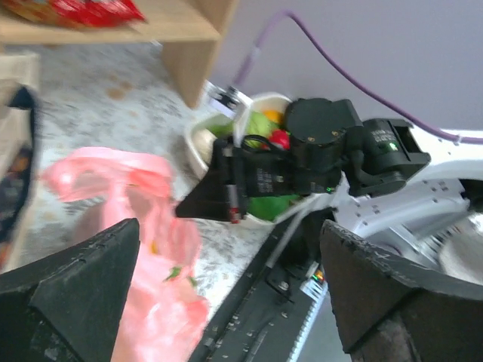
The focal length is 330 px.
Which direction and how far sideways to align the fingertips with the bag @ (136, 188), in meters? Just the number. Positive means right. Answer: -0.107
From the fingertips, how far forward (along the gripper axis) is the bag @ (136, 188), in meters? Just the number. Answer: 0.153
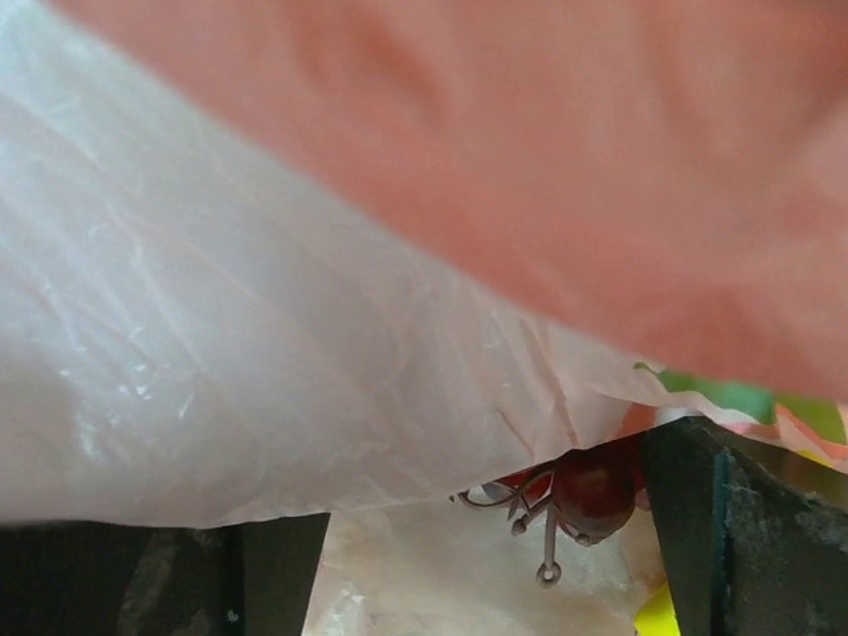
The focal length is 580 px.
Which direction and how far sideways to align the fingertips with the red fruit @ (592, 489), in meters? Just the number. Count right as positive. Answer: 0.025
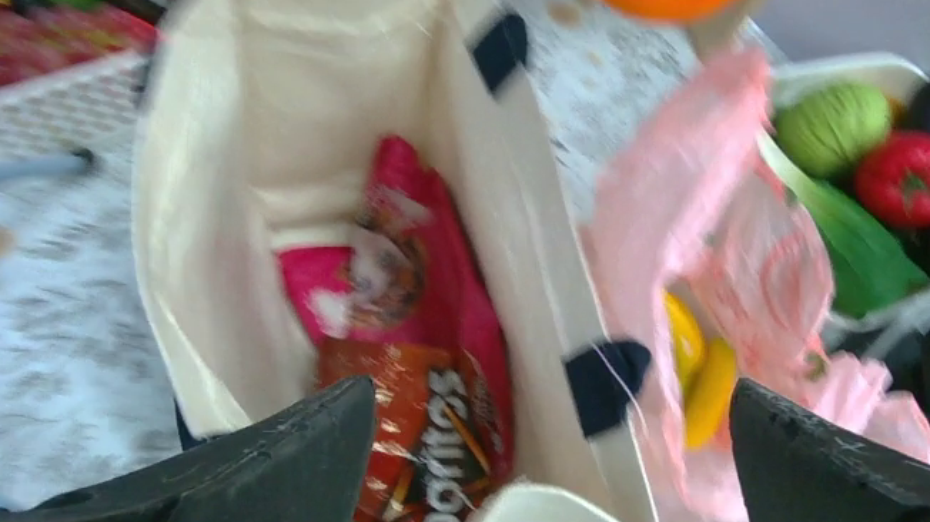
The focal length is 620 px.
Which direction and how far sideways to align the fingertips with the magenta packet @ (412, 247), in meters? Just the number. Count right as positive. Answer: -0.108
